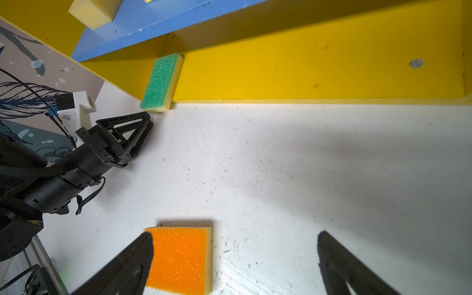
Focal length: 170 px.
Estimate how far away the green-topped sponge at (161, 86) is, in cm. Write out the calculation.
Physical size ≈ 12.2 cm
Edge pixels: (153, 111), (172, 54)
Size in pixels = √((172 − 153)² + (111 − 54)²) = 60 px
Distance from the camera = focal length × physical size ÷ size in pixels = 170 × 12.2 ÷ 60 = 34.6 cm
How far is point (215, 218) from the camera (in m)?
0.228
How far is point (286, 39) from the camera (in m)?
0.245
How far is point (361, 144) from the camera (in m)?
0.176
